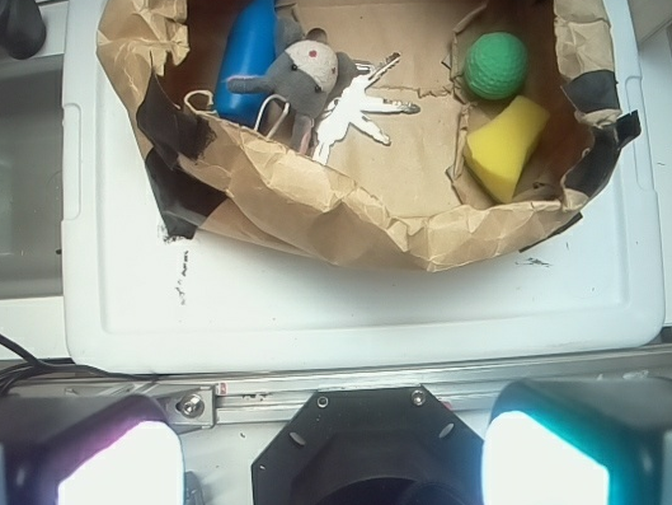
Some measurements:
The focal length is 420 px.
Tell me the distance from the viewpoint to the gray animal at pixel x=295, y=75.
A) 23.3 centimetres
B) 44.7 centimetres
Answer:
A)
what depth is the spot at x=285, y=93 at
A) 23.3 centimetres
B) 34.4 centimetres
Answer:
A)
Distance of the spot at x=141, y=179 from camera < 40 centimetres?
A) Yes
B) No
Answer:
A)
